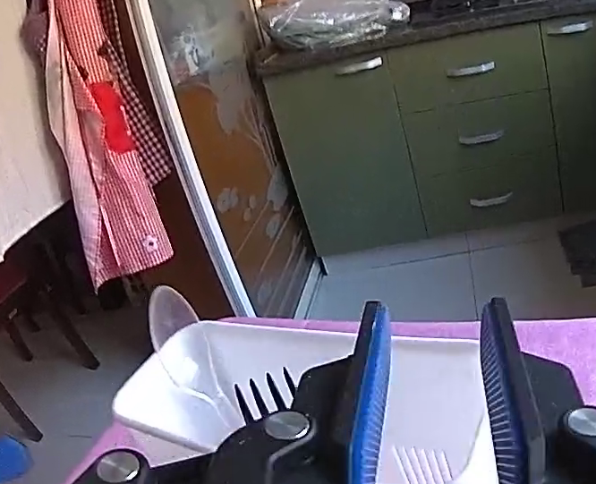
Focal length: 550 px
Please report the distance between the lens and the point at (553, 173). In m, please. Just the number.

1.64

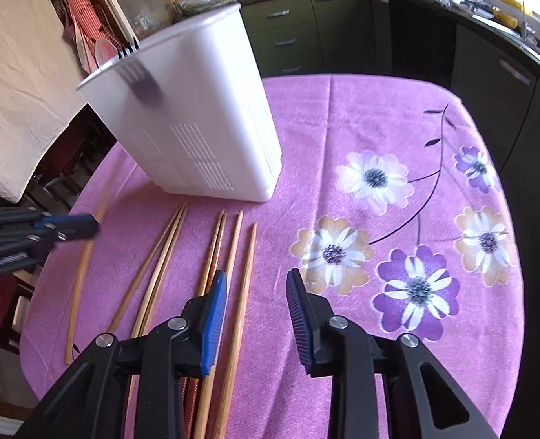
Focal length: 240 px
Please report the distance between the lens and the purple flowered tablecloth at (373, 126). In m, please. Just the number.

0.24

